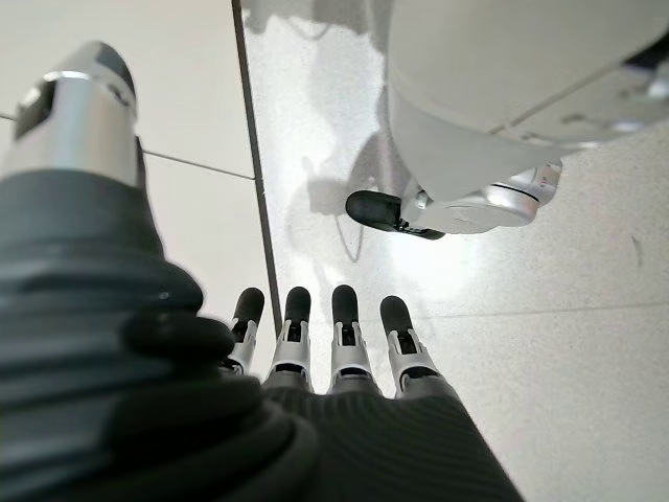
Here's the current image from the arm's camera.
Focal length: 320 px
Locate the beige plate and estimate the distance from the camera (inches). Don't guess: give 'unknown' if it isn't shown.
unknown
At which pixel can you see the pale speckled floor, and how far away, in inches? Don't guess: give 'unknown' if it isn't shown.
(x=503, y=271), 23.0 inches
